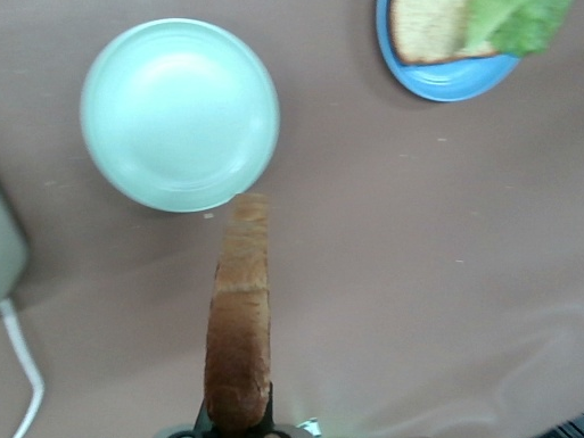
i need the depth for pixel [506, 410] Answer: 83.0 cm.
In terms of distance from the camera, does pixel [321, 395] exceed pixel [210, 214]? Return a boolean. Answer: True
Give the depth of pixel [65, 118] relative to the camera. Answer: 44.7 cm.
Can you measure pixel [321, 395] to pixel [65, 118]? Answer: 53.4 cm.
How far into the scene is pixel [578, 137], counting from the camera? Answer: 64.1 cm.
